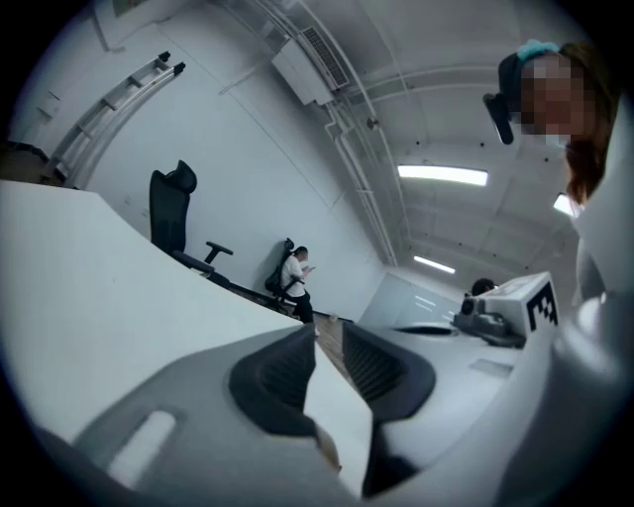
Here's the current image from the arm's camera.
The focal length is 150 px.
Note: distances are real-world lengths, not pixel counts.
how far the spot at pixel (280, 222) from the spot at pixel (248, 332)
My estimate is 204.4 cm.
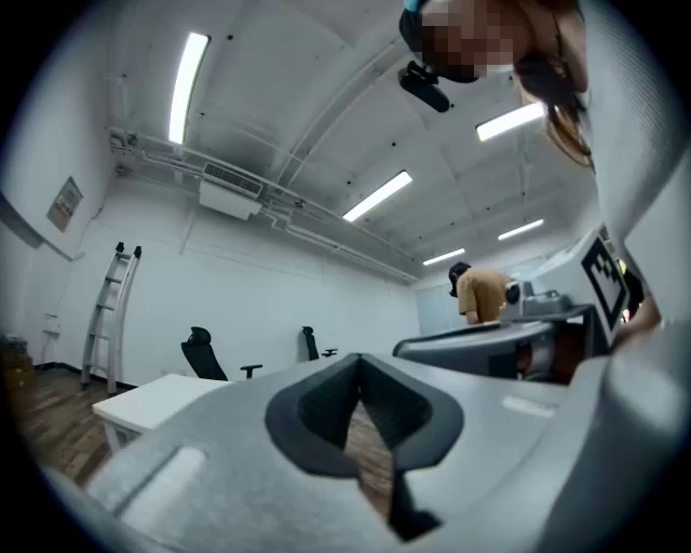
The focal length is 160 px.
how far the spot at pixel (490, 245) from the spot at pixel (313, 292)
My estimate is 484.3 cm.
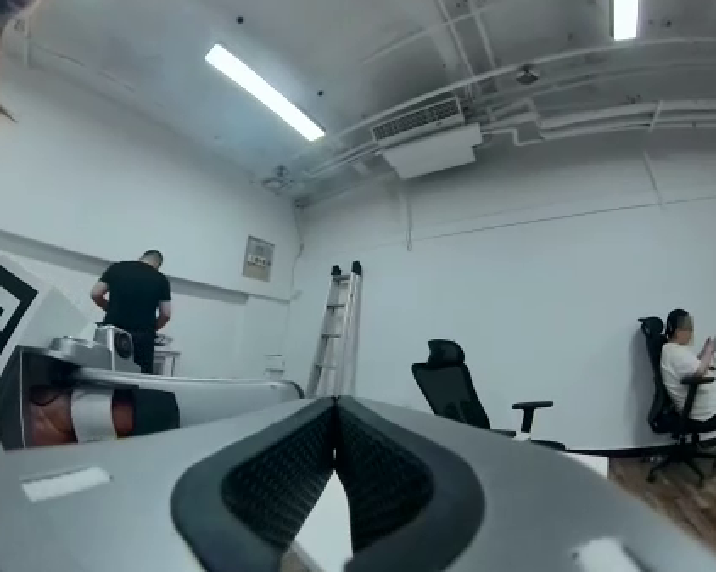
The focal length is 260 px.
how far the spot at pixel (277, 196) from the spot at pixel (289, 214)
My estimate is 31.4 cm.
